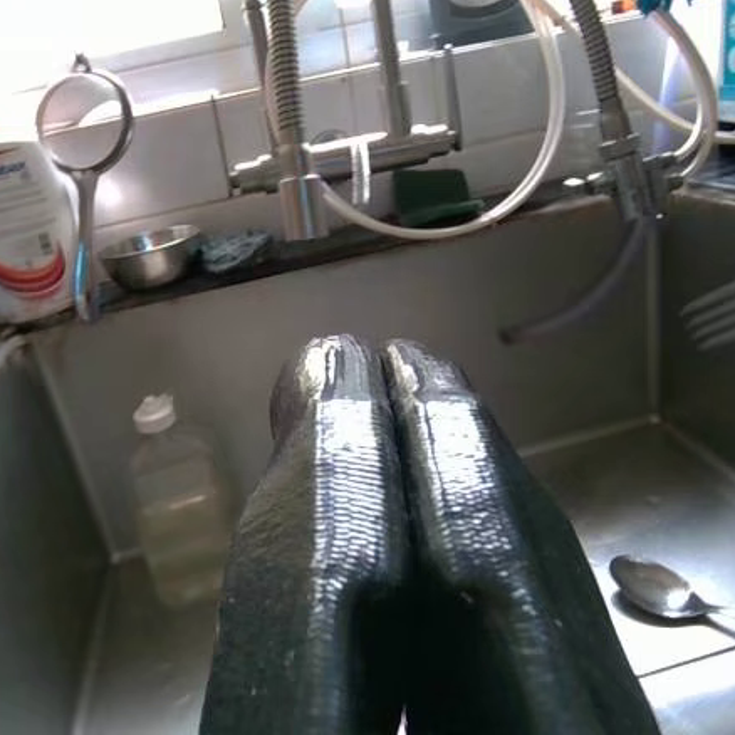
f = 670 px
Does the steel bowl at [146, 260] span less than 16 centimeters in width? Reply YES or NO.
YES
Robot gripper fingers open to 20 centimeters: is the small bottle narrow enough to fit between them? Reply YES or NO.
YES
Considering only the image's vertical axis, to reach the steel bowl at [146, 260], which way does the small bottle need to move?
up
